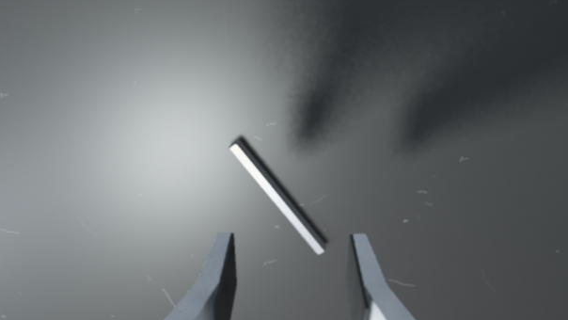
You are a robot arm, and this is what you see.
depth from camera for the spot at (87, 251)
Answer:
20.9cm
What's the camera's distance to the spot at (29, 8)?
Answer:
16.2cm
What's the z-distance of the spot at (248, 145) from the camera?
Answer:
18.1cm
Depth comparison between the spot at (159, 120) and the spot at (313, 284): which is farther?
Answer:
The spot at (313, 284)
